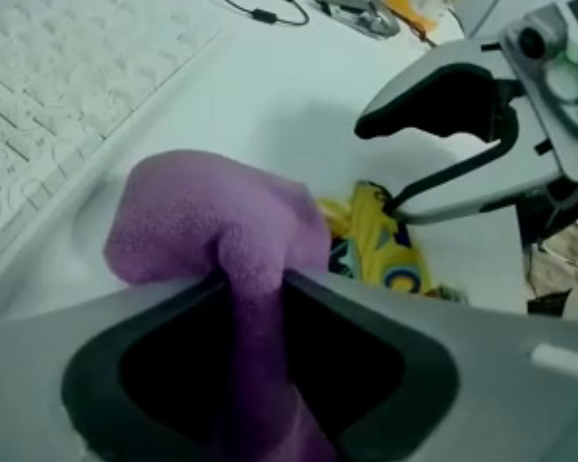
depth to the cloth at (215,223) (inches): 4
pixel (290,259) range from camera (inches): 4
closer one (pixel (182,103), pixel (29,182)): pixel (29,182)
